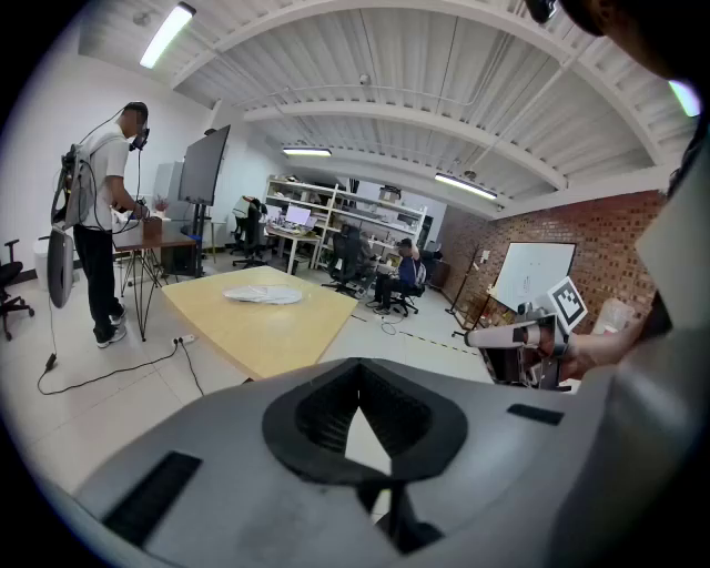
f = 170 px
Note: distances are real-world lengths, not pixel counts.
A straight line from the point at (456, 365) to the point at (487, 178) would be 3.4 m long.
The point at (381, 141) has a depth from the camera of 2.7 m.
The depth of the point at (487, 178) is 2.5 m.
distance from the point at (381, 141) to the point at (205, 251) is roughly 3.9 m
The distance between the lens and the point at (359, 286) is 2.9 m.
